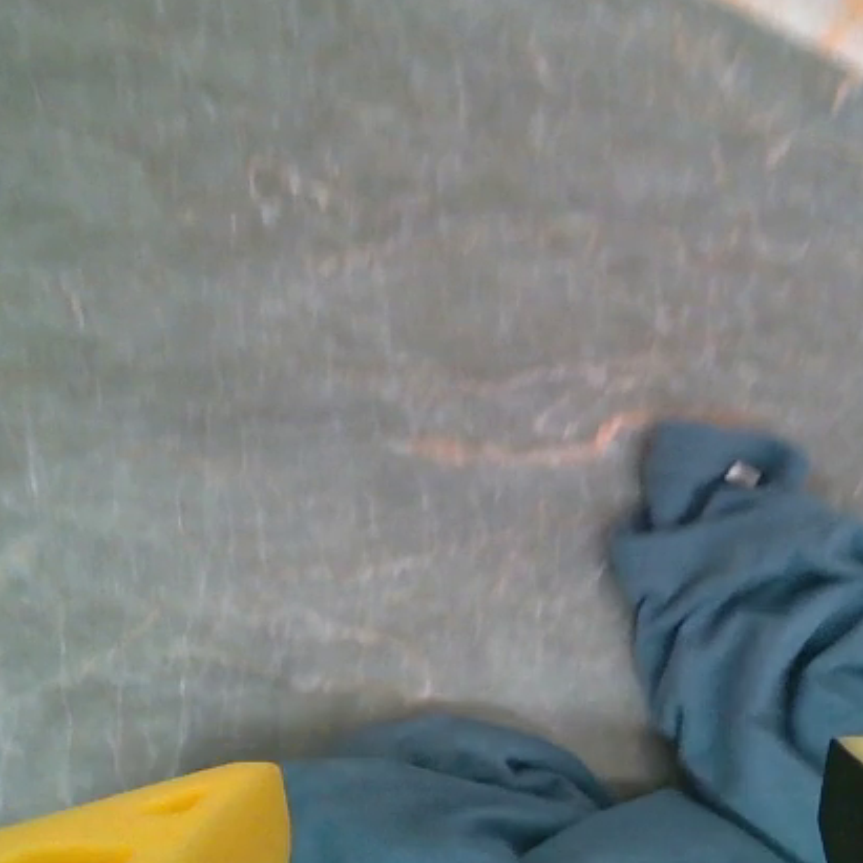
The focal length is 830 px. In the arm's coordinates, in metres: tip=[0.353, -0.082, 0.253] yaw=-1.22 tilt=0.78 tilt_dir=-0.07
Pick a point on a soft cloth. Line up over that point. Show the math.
Soft cloth: pixel (460, 851)
Where the gripper would land: (325, 718)
Gap right in the image: about 0.043 m
Gap up in the image: about -0.043 m
Image right, in the arm's axes = (cos(yaw), sin(yaw)) = (cos(-1.22), sin(-1.22)) = (0.344, -0.939)
Image up, in the arm's axes = (-sin(yaw), cos(yaw)) = (0.939, 0.344)
Move = gap right * image right + gap up * image up = 0.043 * (0.344, -0.939) + (-0.043) * (0.939, 0.344) = (-0.026, -0.055) m
Target = tip + move = (0.353, -0.082) + (-0.026, -0.055) = (0.327, -0.137) m
Length of the move = sqrt((-0.026)^2 + (-0.055)^2) = 0.061 m
Lined up before moving (within 0.02 m)? 0.061 >= 0.02, so no
